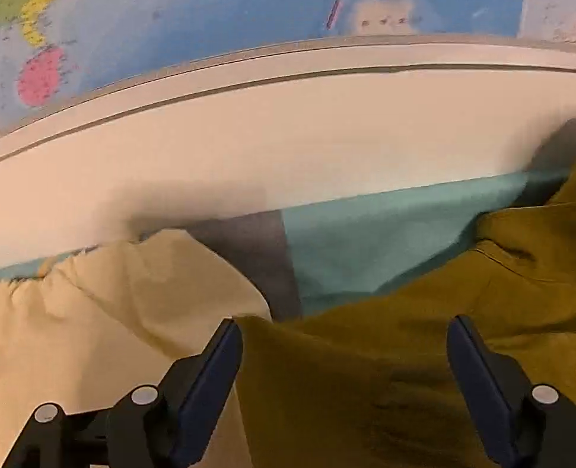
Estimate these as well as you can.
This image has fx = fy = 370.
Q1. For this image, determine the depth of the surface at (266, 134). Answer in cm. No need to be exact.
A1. around 21 cm

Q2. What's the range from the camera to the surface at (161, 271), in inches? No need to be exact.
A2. around 8 in

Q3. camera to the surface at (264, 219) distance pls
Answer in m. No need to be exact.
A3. around 0.25 m

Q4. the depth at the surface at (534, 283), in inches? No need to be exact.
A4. around 8 in

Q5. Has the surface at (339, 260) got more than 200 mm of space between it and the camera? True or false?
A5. true

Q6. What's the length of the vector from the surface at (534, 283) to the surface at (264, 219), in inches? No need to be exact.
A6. around 7 in

